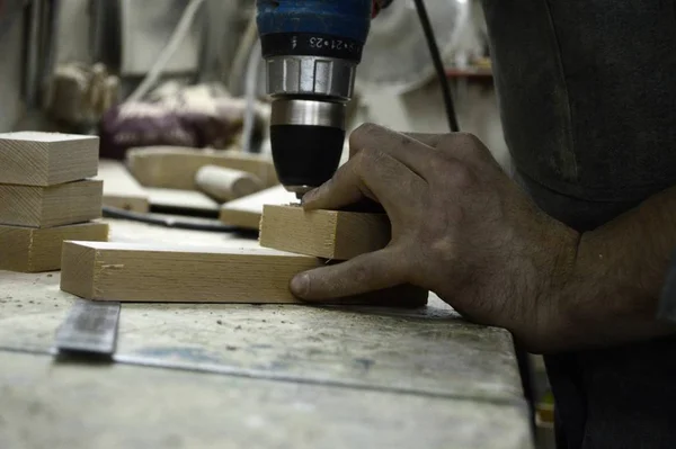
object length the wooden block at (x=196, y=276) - 7.6 inches
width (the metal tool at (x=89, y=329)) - 1.1 inches
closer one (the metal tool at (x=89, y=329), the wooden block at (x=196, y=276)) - the metal tool
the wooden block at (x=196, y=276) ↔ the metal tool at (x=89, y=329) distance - 4.2 inches
